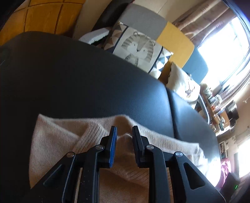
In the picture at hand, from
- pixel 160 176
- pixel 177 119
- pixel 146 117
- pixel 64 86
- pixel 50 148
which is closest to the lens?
pixel 160 176

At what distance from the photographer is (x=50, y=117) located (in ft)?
0.434

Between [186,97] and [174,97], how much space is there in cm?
55.4

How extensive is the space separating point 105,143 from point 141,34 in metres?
0.796

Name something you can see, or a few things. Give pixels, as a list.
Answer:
- bright window (223, 46)
- cluttered shelf (219, 106)

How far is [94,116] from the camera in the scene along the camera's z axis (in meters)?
0.177

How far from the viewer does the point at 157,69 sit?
71.9 cm

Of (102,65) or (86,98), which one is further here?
(102,65)

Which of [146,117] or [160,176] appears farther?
[146,117]

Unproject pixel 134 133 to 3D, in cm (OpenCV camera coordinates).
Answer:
(1.2, 3.1, 10.2)

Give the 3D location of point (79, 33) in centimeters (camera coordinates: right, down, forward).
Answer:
(-55.0, -88.3, 86.0)

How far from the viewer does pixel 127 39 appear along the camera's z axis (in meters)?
0.598

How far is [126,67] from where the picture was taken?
33.2 centimetres

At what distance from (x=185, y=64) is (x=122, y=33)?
670 mm

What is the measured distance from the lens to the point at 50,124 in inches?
4.51

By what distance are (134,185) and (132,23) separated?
935mm

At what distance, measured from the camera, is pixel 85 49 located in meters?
0.288

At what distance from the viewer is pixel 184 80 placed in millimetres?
738
